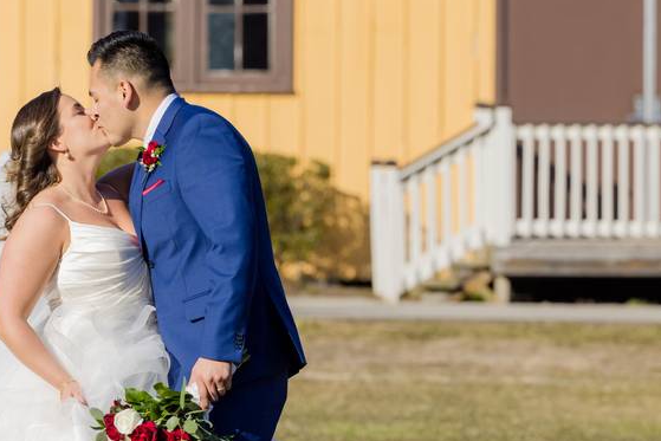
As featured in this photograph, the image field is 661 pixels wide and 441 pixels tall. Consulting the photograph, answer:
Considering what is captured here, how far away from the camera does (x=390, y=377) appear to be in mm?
21932

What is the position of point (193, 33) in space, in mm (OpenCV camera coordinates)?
(-1144, -1559, 29401)

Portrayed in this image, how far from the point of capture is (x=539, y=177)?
27.1m

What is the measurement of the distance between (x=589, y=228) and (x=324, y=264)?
2926 mm

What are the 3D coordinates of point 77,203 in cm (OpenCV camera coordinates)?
(-73, -5, 1020)

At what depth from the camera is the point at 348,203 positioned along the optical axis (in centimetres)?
2939

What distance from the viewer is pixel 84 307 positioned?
10120mm

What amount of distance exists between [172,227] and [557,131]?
17.7m

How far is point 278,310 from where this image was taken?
32.2 feet

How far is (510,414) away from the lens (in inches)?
778

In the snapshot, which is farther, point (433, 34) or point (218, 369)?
point (433, 34)

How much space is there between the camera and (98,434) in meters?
9.62

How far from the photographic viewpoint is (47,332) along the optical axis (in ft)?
33.2

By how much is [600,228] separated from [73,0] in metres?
5.24

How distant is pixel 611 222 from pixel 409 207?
203 centimetres

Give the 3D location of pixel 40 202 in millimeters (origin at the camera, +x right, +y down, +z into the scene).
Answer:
(-827, -51, 10065)

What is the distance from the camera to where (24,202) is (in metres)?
10.2

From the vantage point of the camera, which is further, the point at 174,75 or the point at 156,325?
the point at 174,75

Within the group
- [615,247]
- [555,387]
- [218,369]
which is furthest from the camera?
[615,247]

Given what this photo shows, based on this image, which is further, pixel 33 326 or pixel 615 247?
pixel 615 247

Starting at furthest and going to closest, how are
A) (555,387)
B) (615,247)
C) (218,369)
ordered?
(615,247)
(555,387)
(218,369)

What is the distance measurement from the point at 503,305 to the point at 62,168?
1693cm

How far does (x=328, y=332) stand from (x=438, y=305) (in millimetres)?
2319
